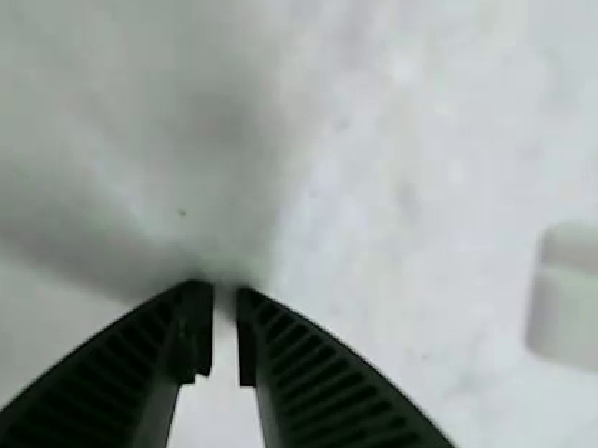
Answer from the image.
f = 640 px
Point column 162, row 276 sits 4.6in from the camera.
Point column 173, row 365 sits 4.2in from the camera.
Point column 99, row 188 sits 4.0in from the camera.
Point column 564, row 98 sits 4.0in from the camera.
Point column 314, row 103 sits 3.9in from the camera.
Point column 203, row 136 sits 3.9in from the camera.
